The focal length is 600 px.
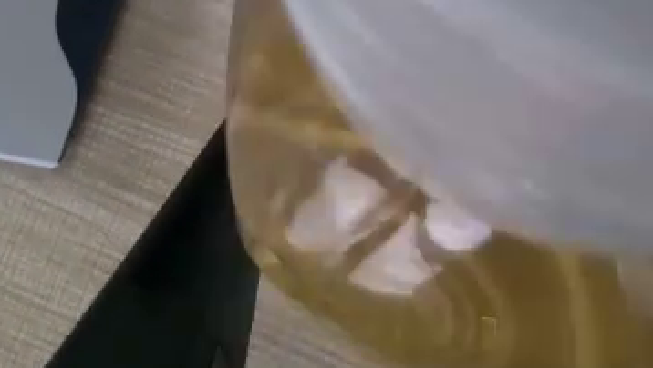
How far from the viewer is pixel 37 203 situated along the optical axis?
0.204 m

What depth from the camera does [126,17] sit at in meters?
0.202

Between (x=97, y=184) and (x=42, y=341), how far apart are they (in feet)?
0.170

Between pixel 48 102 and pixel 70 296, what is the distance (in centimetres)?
6.1

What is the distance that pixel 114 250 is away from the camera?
202 mm

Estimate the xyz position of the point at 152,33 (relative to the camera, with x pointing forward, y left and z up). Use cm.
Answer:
(20.1, 5.7, 5.0)

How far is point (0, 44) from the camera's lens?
0.550 ft

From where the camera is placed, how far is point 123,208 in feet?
0.660

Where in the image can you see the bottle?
[515,265]

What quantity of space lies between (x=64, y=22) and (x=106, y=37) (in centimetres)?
2.0

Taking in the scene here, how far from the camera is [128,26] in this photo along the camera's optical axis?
202mm

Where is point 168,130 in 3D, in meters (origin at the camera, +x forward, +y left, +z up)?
(0.200, 0.050, 0.018)

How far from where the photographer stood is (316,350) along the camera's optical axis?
193mm

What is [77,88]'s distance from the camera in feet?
0.651
